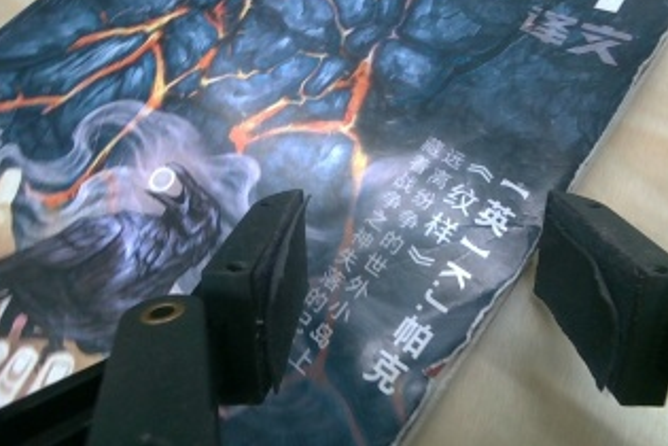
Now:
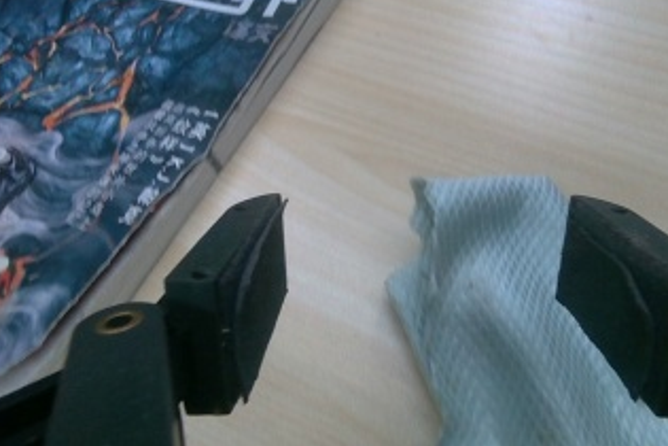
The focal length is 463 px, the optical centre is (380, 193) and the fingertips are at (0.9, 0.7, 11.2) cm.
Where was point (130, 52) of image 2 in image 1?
[363, 31]
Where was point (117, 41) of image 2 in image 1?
[342, 8]
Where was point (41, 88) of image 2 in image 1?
[228, 71]
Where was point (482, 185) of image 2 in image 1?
out of view
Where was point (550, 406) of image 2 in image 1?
out of view
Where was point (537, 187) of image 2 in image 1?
out of view
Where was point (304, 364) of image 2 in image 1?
out of view
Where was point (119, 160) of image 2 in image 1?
[355, 241]
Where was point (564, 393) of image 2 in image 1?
out of view
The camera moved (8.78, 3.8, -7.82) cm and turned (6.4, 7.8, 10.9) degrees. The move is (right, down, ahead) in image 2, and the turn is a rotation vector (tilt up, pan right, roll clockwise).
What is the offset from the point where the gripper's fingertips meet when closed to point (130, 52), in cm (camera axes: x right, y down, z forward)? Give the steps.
Same point in image 1: (363, 31)
Lens distortion: small
Corrected for the turn = (363, 31) rotated by (-6.4, -7.8, -10.9) degrees = (276, 96)
Disparity in x = 276 - 130 = 146 px
Pixels from centre = 276 - 380 = -104 px
Depth = (focal length * move right - pixels from centre * move ahead) / disparity = (463 * 8.78 - (-104) * (-7.82)) / 146 = (4065.14 - 813.28) / 146 = 3251.86 / 146 = 22.3 cm
Right of the camera ≈ -12.2 cm
Down from the camera ≈ -6.9 cm
Offset = (right, down, depth) - fingertips = (-12.2, -6.9, 22.3) - (0.9, 0.7, 11.2) = (-13.1, -7.6, 11.1) cm
If I closed now, would that point be between the fingertips? no
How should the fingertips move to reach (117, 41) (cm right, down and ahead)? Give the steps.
Same point in image 1: (342, 8)
Lens distortion: small
Corrected for the turn = (342, 8) rotated by (-6.4, -7.8, -10.9) degrees = (251, 78)
Disparity in x = 251 - 117 = 134 px
Pixels from centre = 251 - 380 = -129 px
Depth = (focal length * move right - pixels from centre * move ahead) / disparity = (463 * 8.78 - (-129) * (-7.82)) / 134 = (4065.14 - 1008.78) / 134 = 3056.36 / 134 = 22.8 cm
Right of the camera = (x - centre x) * depth / focal length = (117 - 380) * 22.8 / 463 = -13.0 cm
Down from the camera = (y - centre y) * depth / focal length = (41 - 193) * 22.8 / 463 = -7.5 cm
Offset = (right, down, depth) - fingertips = (-13.0, -7.5, 22.8) - (0.9, 0.7, 11.2) = (-13.9, -8.2, 11.6) cm
If I closed now, would that point be between the fingertips? no
